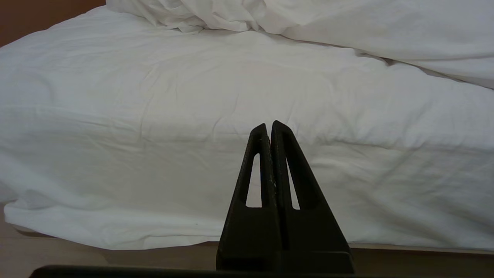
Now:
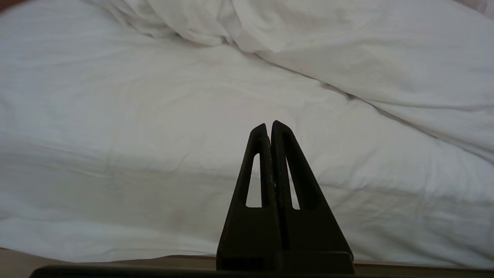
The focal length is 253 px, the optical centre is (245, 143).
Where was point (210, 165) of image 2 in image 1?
[244, 128]
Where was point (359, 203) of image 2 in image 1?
[417, 167]
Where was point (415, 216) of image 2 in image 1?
[492, 181]
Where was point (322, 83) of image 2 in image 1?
[357, 51]
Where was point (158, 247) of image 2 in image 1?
[194, 233]
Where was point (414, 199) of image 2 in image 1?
[488, 158]
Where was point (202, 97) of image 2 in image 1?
[231, 69]
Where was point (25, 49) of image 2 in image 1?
[66, 46]
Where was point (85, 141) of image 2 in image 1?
[118, 112]
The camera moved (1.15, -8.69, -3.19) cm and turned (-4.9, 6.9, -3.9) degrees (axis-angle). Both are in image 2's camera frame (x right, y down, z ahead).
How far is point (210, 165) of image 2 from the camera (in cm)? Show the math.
In image 1: (244, 128)
Lens distortion: small
Corrected for the turn = (244, 128) rotated by (4.9, -6.9, 3.9) degrees = (215, 105)
Shift in y = 105 − 165 = -60 px
Pixels from centre = 105 − 143 = -38 px
Depth = (focal length × move down − pixels from centre × move ahead) ÷ shift = (253 × (-8.69) − (-38) × (-3.19)) ÷ (-60) = (-2198.57 − 121.22) ÷ (-60) = -2319.79 ÷ (-60) = 38.7 cm
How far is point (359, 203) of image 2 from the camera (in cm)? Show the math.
In image 1: (417, 167)
Lens distortion: small
Corrected for the turn = (417, 167) rotated by (4.9, -6.9, 3.9) degrees = (374, 154)
Shift in y = 154 − 203 = -49 px
Pixels from centre = 154 − 143 = 11 px
Depth = (focal length × move down − pixels from centre × move ahead) ÷ shift = (253 × (-8.69) − 11 × (-3.19)) ÷ (-49) = (-2198.57 − (-35.09)) ÷ (-49) = -2163.48 ÷ (-49) = 44.2 cm
